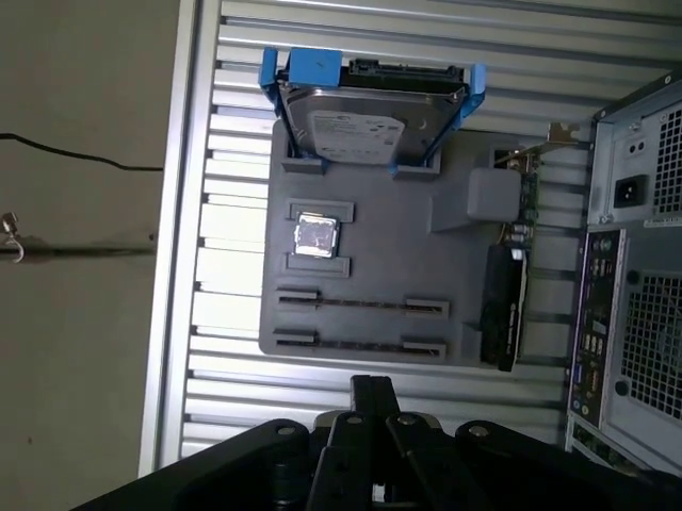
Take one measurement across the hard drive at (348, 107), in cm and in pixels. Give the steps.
Actual size: about 11.1 cm
Endpoints: (270, 100), (462, 119)
Size in the image = sqrt((462 - 270)^2 + (119 - 100)^2) = 193 px
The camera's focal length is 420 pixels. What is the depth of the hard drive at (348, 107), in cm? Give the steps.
Depth = focal length * actual size / size in the image = 420 * 11.1 / 193 = 24.2 cm
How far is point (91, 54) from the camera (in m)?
1.163
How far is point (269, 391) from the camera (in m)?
0.378
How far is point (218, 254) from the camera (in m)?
0.374
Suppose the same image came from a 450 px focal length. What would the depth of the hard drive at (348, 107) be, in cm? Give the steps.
Depth = focal length * actual size / size in the image = 450 * 11.1 / 193 = 25.9 cm
